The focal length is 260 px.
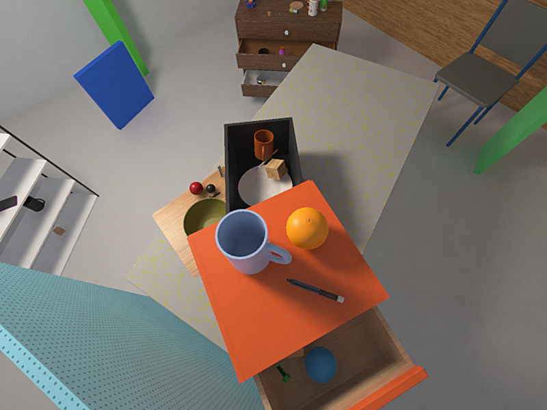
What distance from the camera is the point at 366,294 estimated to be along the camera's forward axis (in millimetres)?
401

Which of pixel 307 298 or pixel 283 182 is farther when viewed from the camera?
pixel 283 182

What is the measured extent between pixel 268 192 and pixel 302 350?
63.3 centimetres

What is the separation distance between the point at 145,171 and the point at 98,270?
33.37 inches

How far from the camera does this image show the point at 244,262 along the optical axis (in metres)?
0.345

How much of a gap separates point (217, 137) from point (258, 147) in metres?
1.488

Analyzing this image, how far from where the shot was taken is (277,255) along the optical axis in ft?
1.423

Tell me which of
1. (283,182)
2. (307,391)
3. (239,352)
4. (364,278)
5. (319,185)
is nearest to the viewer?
(239,352)

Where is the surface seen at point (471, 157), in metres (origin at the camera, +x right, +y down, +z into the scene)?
(1.639, -0.394, 2.142)

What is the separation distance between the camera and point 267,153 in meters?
1.003

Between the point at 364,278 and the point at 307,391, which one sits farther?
the point at 307,391

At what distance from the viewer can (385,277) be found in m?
1.761

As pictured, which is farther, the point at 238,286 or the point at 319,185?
the point at 319,185

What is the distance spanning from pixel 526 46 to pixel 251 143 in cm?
207.6

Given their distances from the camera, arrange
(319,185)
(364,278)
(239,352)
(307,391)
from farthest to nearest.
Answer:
(319,185), (307,391), (364,278), (239,352)

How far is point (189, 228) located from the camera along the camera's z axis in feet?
3.269

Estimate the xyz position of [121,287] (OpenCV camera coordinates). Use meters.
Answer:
(-1.061, 0.575, 1.804)

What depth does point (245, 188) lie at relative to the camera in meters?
1.005

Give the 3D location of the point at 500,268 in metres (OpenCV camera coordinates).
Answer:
(1.536, 0.433, 1.753)

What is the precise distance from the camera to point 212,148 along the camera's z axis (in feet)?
7.520

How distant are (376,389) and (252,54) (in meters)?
2.157

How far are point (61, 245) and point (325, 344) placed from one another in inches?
87.77

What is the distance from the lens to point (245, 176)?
1029 mm
